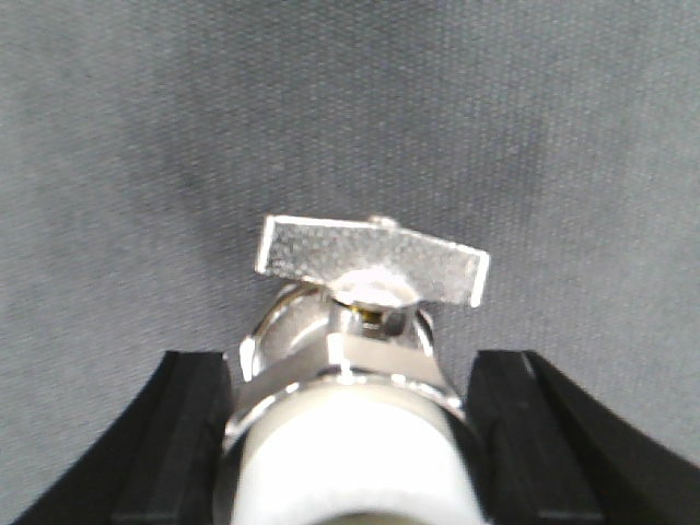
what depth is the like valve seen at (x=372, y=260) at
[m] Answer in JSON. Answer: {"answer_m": 0.118}
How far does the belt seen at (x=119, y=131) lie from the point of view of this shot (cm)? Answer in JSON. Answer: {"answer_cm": 16.0}
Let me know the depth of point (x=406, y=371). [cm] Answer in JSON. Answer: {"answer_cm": 9.4}
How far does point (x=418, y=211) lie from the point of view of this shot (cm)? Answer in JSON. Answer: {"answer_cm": 16.9}
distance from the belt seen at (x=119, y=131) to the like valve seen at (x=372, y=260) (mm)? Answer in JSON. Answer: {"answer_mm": 91}
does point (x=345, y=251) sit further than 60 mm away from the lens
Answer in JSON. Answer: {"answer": true}
